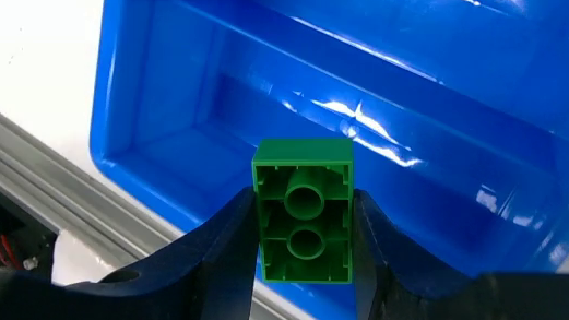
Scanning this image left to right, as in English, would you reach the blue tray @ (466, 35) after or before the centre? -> after
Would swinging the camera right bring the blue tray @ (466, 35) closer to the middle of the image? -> yes
